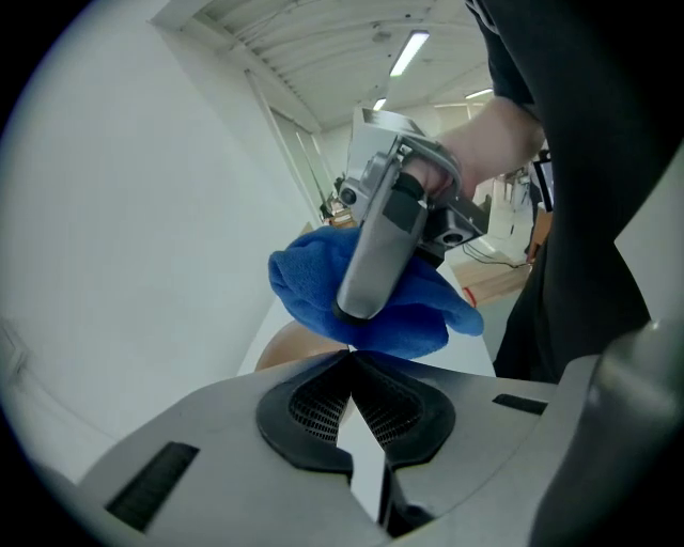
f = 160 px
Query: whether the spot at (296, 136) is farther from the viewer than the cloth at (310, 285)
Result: yes
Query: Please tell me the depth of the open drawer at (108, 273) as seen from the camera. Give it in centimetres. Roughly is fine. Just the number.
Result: no open drawer visible
